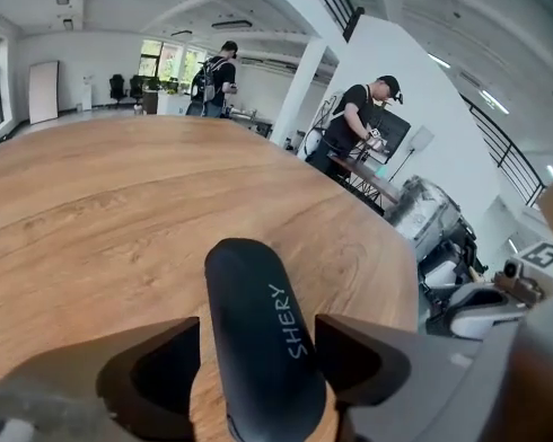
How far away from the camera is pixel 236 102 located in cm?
397.8

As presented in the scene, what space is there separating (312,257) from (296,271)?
0.043 metres

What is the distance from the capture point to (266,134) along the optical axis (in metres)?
2.851

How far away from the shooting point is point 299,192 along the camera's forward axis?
1.287 feet

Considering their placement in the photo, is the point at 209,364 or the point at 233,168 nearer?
the point at 209,364

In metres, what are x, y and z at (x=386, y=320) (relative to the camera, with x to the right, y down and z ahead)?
(0.170, 0.146, 0.216)

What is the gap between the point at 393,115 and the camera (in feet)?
7.605

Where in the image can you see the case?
(262,343)

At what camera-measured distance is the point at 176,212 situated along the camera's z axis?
0.200 metres

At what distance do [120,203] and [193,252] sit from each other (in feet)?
0.408

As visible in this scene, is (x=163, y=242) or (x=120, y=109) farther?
(x=120, y=109)

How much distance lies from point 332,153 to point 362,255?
4.158 feet

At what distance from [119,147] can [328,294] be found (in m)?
0.467

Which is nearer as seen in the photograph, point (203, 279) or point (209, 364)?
point (209, 364)

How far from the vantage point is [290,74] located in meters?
3.350

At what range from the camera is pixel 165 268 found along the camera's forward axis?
0.463 ft

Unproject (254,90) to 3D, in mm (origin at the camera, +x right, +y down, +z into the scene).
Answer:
(-459, -3301, 3742)

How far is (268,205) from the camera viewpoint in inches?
11.69
